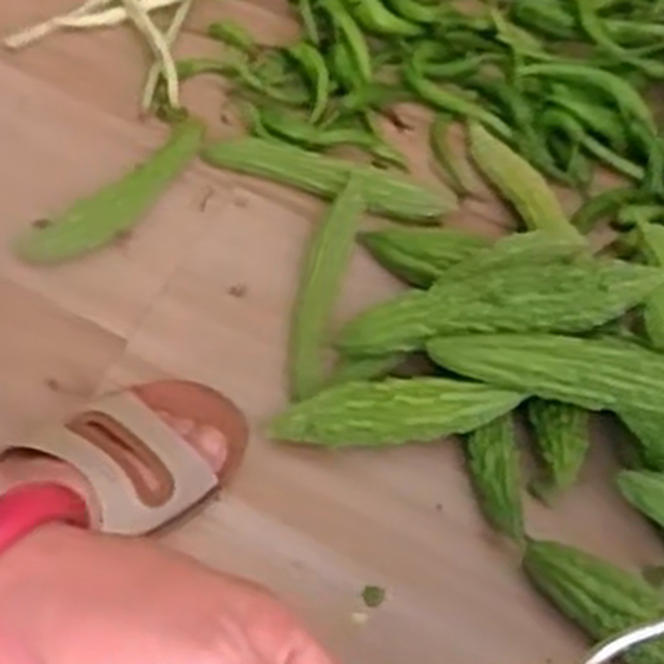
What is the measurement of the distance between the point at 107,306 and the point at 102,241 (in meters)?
0.046

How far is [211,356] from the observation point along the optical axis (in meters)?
0.780

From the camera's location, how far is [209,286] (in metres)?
0.816

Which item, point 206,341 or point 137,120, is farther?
point 137,120

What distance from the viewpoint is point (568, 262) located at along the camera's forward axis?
29.92 inches

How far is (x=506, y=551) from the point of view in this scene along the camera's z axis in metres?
0.726

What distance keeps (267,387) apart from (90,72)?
29.0 centimetres

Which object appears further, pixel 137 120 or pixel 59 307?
pixel 137 120

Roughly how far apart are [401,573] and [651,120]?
1.291 feet

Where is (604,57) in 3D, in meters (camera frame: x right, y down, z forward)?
(0.191, -0.193, 0.930)

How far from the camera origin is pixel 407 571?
2.346 feet

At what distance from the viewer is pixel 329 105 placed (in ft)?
2.914

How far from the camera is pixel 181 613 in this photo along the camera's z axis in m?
0.259

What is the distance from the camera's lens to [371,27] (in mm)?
925

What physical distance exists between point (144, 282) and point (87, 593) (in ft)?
1.856

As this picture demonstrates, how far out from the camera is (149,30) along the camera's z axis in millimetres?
913

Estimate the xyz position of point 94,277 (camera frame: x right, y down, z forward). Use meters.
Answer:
(-0.159, -0.037, 0.810)

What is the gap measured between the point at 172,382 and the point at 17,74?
0.956 feet

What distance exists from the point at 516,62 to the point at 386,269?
7.91 inches

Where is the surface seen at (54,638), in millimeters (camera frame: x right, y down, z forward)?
(-60, 66, 254)
